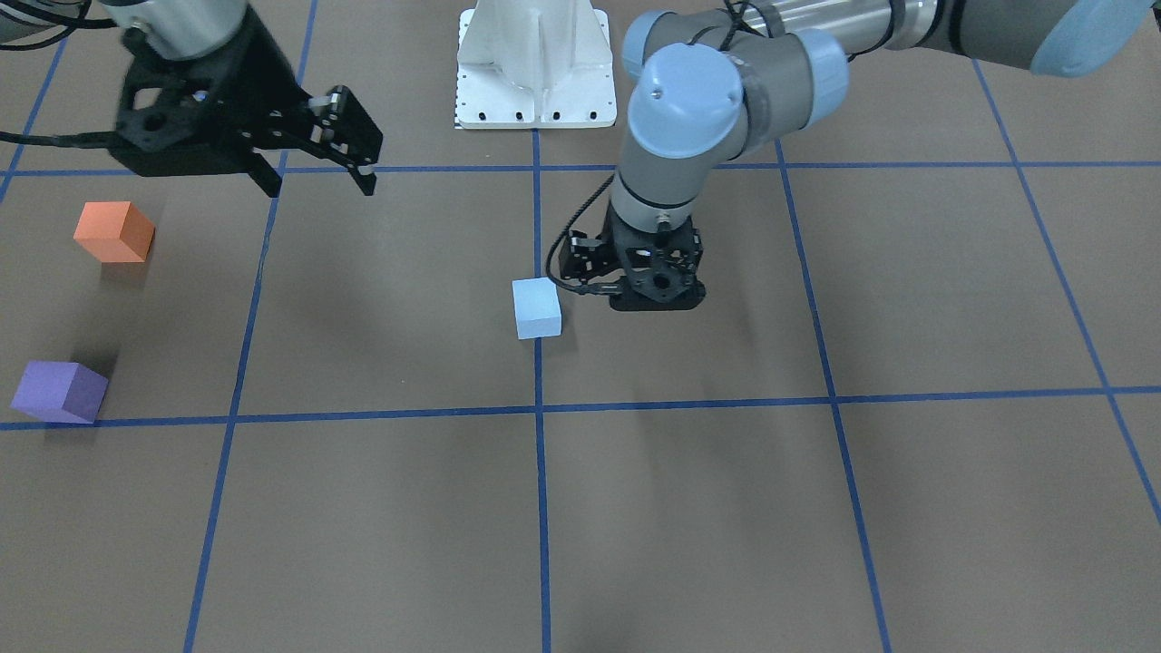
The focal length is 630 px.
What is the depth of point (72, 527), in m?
0.747
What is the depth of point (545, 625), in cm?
72.9
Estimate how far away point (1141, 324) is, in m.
0.930
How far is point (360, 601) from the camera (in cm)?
73.0
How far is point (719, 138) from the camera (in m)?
0.454
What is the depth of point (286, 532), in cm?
75.6
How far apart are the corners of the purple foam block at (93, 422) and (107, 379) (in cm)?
5.6
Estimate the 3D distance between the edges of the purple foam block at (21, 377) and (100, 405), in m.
0.085
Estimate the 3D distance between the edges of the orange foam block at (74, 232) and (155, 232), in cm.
9.1
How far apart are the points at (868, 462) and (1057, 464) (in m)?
0.260
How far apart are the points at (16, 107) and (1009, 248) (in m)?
1.572
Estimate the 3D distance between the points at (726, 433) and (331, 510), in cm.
51.3
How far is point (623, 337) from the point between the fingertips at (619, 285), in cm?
16.0
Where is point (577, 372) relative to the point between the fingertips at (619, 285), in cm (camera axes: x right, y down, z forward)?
-5.1, 11.0, 12.0
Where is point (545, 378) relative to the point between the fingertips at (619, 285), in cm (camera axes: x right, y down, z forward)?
-9.4, 11.8, 11.6
